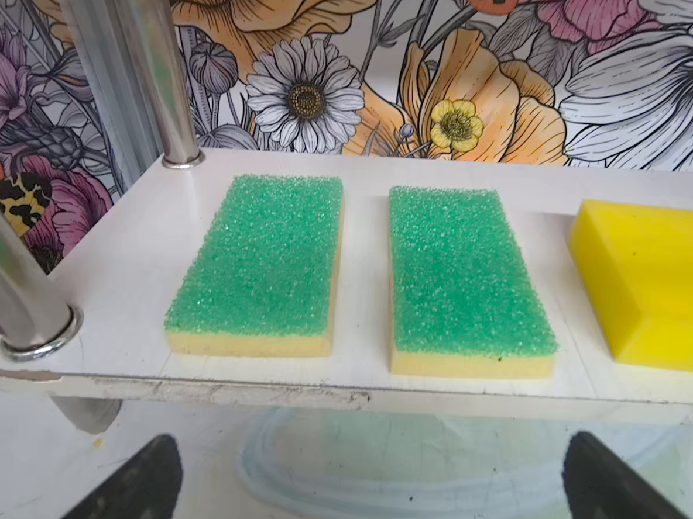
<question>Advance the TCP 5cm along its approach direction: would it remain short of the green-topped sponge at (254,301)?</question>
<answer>Yes.</answer>
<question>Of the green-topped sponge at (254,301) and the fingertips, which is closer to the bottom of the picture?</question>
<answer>The fingertips are closer to the bottom edge than the green-topped sponge at (254,301).</answer>
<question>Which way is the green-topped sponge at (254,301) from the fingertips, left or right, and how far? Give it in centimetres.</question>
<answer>Looks like 5.1cm to the left.</answer>
